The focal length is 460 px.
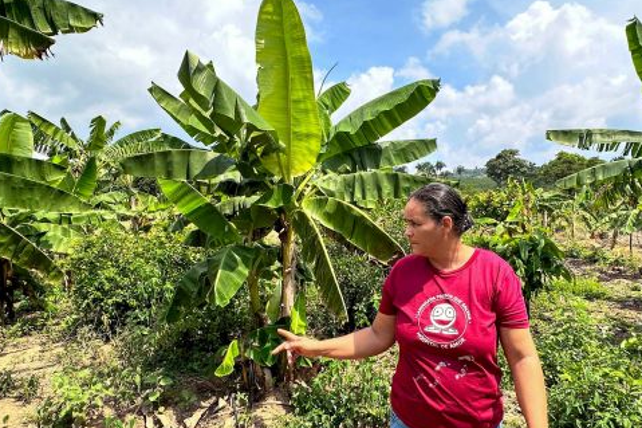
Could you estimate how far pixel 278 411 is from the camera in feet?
18.3

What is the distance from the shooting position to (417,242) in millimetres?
2256

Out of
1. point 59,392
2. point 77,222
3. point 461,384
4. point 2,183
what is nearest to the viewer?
point 461,384

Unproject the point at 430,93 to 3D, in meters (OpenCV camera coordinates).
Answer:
(1.24, -1.36, 4.95)

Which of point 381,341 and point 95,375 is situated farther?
point 95,375

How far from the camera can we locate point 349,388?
5.35 m

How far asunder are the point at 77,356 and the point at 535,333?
6705 mm

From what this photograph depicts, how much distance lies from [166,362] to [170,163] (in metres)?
3.37

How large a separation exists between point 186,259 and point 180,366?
2721mm

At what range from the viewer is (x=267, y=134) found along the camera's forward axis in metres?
4.61

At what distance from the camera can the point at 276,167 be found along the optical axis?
4948 millimetres

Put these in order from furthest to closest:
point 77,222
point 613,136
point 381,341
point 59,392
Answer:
point 77,222 → point 613,136 → point 59,392 → point 381,341

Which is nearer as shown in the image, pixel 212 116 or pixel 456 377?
pixel 456 377

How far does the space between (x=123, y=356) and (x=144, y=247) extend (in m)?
2.45

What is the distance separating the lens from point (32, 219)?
8.22m

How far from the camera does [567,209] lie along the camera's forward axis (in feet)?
53.6

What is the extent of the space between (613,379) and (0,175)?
245 inches

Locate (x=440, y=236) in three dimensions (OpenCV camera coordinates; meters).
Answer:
(0.59, 0.11, 2.23)

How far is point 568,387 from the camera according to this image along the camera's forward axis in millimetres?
4410

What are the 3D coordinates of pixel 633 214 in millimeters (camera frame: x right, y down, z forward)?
(8694, -16, 12194)

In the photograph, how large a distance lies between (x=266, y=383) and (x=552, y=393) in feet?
10.7

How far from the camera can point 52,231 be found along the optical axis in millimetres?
7841
